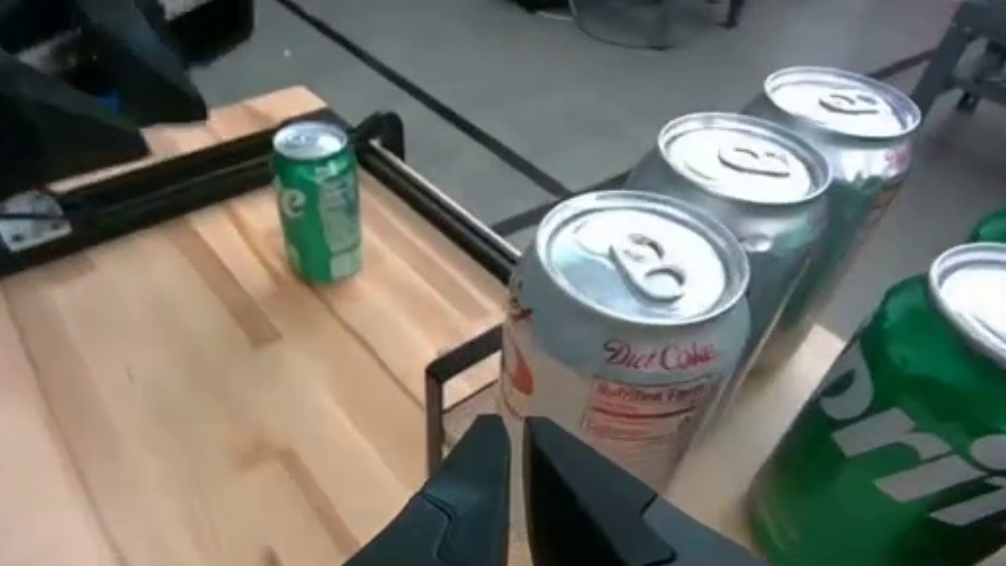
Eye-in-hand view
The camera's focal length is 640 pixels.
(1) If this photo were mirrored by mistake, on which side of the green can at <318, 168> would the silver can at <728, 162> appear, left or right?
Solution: left
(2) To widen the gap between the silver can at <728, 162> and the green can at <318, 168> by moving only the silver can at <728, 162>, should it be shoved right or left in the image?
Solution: right
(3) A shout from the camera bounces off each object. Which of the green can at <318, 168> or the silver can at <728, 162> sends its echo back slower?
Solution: the green can
